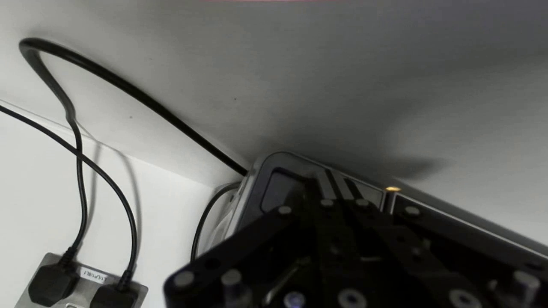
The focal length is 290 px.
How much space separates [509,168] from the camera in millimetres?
138

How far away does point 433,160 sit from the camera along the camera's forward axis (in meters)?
0.155

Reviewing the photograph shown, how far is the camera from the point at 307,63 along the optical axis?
0.120 metres

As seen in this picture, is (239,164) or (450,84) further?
(239,164)

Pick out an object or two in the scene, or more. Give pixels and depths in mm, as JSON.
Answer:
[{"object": "plug", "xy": [54, 284], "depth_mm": 374}]

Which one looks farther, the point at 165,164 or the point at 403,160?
the point at 165,164

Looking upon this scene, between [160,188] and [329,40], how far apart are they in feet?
1.310

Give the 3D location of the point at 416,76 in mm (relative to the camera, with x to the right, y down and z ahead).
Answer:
(54, -28, 107)

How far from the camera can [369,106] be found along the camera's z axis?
132 millimetres

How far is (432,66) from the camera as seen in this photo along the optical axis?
0.100 meters

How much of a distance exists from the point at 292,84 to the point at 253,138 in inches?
3.19

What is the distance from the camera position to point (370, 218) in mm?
118

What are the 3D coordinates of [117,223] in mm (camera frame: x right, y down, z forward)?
(-218, 100, 419)

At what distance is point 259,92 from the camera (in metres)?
0.153

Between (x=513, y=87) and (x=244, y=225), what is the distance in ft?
0.417

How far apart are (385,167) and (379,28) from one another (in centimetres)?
10.6

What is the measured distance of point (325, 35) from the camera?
104mm

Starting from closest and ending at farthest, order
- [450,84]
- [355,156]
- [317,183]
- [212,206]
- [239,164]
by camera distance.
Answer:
[450,84] → [317,183] → [355,156] → [239,164] → [212,206]
